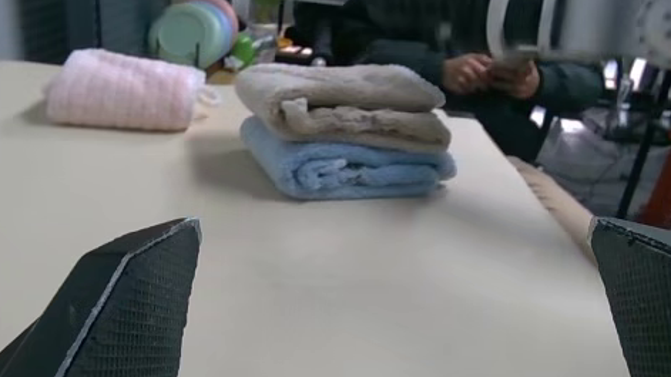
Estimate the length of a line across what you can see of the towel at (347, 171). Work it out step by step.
Actual size ≈ 15.4 cm
Edge pixels: (252, 153), (437, 188)
Size in pixels = √((437 − 252)² + (188 − 153)²) = 188 px
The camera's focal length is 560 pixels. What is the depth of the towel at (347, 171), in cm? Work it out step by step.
Depth = focal length × actual size ÷ size in pixels = 560 × 15.4 ÷ 188 = 45.9 cm
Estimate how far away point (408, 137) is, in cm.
45.3
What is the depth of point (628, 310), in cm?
8.8
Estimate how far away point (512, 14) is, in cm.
39.4
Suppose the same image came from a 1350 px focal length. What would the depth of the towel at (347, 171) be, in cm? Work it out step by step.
Depth = focal length × actual size ÷ size in pixels = 1350 × 15.4 ÷ 188 = 110.6 cm
